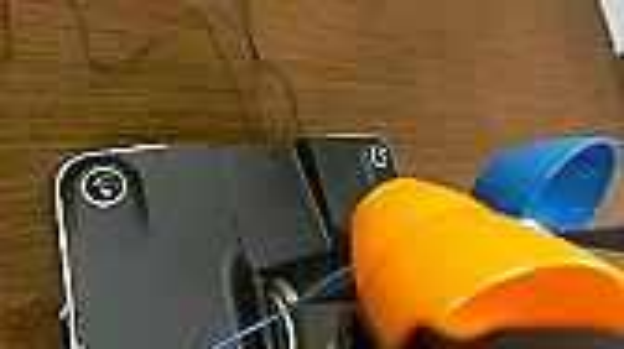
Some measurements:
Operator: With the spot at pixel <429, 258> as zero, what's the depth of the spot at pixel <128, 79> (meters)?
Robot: by 0.638 meters
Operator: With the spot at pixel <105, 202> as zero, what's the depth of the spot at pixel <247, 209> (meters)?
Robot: by 0.139 meters
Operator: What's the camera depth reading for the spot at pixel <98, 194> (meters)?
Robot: It's about 0.453 meters away.
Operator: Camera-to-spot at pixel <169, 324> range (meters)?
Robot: It's about 0.452 meters away.
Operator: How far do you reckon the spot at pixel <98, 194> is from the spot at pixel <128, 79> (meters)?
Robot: About 0.418 meters apart.
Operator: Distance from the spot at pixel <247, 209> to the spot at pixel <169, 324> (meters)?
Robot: Estimated: 0.215 meters.
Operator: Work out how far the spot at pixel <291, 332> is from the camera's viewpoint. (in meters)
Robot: Estimated at 0.431 meters.
